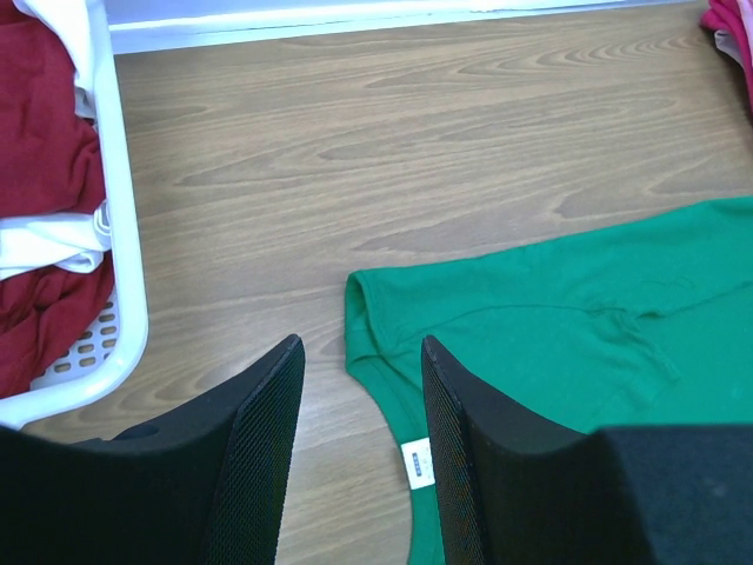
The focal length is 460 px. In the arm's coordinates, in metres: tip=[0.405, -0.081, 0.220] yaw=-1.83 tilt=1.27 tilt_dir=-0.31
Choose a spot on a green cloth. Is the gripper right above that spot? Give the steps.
Green cloth: pixel (620, 324)
Going straight down, the gripper lands at: (334, 419)
Error right in the image: about 0.235 m
Error up in the image: about 0.077 m
Image right, in the arm's axes = (cos(yaw), sin(yaw)) = (cos(-1.83), sin(-1.83)) = (-0.256, -0.967)
Image up, in the arm's axes = (-sin(yaw), cos(yaw)) = (0.967, -0.256)
Move = error right * image right + error up * image up = 0.235 * (-0.256, -0.967) + 0.077 * (0.967, -0.256) = (0.014, -0.247) m
New position = tip + move = (0.405, -0.081) + (0.014, -0.247) = (0.419, -0.328) m
Distance to move = sqrt(0.014^2 + (-0.247)^2) = 0.247 m
Lined up (within 0.02 m)? 0.247 >= 0.02, so no
